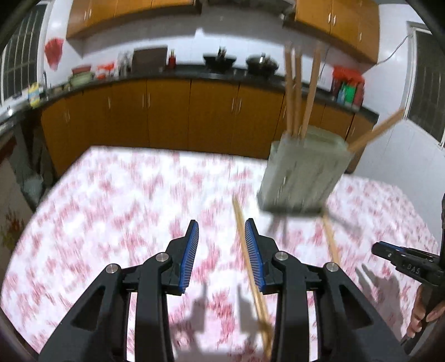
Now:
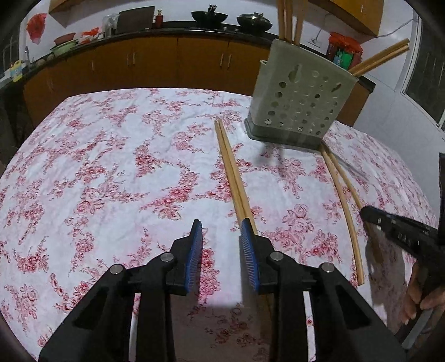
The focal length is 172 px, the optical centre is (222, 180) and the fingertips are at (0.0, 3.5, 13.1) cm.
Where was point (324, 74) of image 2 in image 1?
[324, 158]
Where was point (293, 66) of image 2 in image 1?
[297, 158]
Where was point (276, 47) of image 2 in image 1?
[283, 146]
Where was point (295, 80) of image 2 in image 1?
[299, 166]
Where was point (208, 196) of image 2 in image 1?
[229, 267]
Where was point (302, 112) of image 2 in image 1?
[305, 189]
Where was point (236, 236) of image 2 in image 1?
[248, 295]
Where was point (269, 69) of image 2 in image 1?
[277, 161]
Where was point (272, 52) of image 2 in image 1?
[281, 148]
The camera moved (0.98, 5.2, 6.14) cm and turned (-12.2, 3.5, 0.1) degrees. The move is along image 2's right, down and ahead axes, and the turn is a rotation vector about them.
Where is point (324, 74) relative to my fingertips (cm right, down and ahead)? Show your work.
Match in image 1: (324, 158)
Lens distortion: too large to triangulate
Depth: about 15.3 cm
Right of the camera: about 12.6 cm
Down from the camera: about -13.0 cm
From the fingertips = (right, down, depth) - fingertips = (12.6, -13.0, 15.3) - (0.0, 3.5, 13.1) = (12.6, -16.5, 2.2) cm
Would closing now pinch that exact spot? no
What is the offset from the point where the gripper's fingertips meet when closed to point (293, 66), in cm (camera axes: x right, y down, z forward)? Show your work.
Match in image 1: (297, 158)
Lens distortion: too large to triangulate
Depth: about 15.2 cm
Right of the camera: about 8.1 cm
Down from the camera: about -13.0 cm
From the fingertips = (right, down, depth) - fingertips = (8.1, -13.0, 15.2) - (0.0, 3.5, 13.1) = (8.1, -16.5, 2.1) cm
Would closing now pinch that exact spot? no
